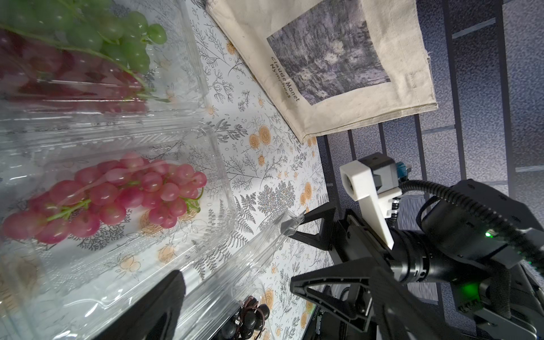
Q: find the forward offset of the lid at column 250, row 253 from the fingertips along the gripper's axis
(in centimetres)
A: Roughly 16.8 cm
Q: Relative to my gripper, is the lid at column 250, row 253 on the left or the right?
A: Left
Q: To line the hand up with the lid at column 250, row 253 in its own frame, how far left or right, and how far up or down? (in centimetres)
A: 4.2 cm left and 18.1 cm down
